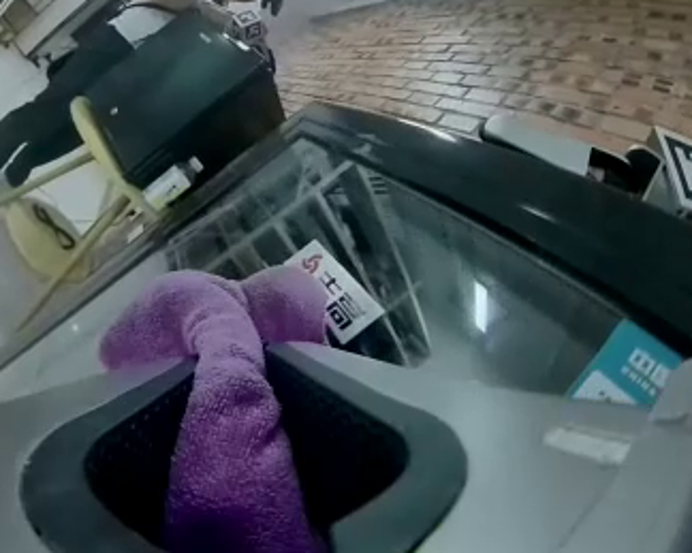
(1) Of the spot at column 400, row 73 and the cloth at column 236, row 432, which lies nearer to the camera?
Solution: the cloth at column 236, row 432
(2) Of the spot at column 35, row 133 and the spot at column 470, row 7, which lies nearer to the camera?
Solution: the spot at column 35, row 133
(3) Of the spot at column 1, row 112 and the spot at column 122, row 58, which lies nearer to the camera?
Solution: the spot at column 122, row 58
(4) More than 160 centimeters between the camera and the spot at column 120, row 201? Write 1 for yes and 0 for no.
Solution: 0
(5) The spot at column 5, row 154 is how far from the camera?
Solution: 71.3 centimeters
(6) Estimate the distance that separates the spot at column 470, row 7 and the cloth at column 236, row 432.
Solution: 167.9 centimeters
